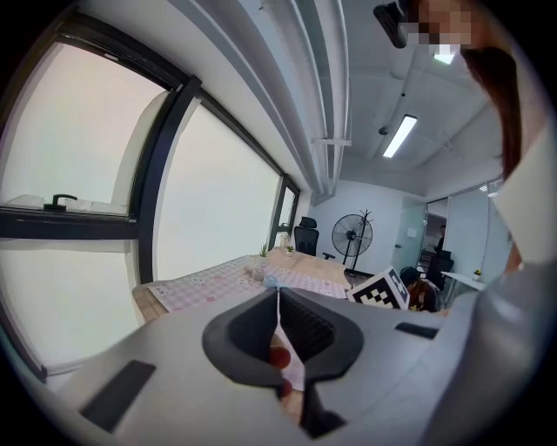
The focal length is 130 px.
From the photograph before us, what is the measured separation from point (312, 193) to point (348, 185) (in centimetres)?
123.2

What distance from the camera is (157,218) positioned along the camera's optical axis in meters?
0.609

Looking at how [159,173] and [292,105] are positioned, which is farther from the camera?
[292,105]

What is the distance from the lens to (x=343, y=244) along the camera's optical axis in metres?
2.499

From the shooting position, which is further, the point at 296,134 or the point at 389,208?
the point at 389,208

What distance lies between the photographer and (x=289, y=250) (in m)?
1.260

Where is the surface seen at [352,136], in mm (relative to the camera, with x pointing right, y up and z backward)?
(1819, 2098, -2577)

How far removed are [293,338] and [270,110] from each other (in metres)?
1.191

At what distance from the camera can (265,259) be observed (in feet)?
3.013

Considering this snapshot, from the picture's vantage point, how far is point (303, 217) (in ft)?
7.481

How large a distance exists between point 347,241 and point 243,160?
2.381 meters

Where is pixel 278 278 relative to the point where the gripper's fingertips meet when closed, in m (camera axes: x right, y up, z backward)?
(-0.005, -0.265, -0.611)

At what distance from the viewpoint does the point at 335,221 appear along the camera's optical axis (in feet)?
11.321

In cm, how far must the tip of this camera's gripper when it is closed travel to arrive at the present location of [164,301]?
47.0

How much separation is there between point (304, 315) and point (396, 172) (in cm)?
465.7

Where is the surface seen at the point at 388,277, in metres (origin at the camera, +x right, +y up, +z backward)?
(0.152, -0.074, -0.140)

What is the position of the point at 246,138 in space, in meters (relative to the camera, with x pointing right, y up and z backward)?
(-0.287, 0.787, -1.088)

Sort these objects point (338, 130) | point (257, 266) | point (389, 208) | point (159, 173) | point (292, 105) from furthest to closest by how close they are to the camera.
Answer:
1. point (389, 208)
2. point (338, 130)
3. point (292, 105)
4. point (257, 266)
5. point (159, 173)

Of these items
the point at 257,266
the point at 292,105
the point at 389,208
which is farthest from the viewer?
the point at 389,208

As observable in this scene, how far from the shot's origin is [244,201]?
53.86 inches

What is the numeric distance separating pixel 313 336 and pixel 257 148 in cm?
148.3

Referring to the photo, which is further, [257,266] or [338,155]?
[338,155]

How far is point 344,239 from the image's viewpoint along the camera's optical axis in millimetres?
2494

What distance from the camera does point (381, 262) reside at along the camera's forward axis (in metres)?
2.952

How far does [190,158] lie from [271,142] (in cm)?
78.6

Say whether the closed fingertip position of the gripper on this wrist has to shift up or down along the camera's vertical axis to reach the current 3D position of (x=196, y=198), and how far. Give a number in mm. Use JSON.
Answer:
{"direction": "up", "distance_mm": 230}

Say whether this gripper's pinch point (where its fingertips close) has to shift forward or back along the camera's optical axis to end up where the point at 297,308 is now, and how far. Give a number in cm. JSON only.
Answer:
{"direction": "back", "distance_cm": 3.0}
